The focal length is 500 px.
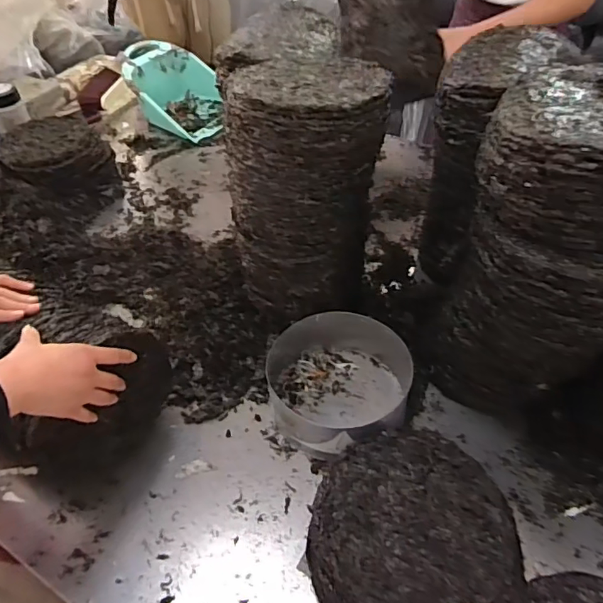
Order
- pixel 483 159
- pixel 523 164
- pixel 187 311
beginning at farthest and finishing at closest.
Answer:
pixel 187 311, pixel 483 159, pixel 523 164

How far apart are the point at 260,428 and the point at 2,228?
0.73 metres

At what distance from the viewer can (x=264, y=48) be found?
738 mm

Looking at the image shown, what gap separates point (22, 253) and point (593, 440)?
102.8 cm

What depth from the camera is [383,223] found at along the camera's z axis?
1.05 metres

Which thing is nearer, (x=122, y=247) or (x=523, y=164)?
(x=523, y=164)

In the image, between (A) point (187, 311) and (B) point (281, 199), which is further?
(A) point (187, 311)

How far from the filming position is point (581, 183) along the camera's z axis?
465 mm

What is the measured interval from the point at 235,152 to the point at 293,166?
0.296 ft

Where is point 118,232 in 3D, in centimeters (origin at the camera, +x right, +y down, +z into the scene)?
(-39.5, -14.8, 108.0)

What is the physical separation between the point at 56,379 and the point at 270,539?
323 millimetres

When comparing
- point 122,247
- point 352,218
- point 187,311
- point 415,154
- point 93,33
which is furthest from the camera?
point 93,33

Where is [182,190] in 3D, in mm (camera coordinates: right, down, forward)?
(-281, -263, 1183)

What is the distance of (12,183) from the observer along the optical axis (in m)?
1.08

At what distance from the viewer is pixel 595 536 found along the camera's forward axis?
0.61m

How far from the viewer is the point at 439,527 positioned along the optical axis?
530mm

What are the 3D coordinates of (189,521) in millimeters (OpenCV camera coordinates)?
(-145, 283, 646)

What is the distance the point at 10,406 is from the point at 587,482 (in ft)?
2.26

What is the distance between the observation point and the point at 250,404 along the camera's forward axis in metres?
0.76

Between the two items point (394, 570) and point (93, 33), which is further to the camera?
point (93, 33)

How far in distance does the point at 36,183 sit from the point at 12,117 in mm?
277

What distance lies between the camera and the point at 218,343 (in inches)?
32.02

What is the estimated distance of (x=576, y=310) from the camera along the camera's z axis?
1.703 feet
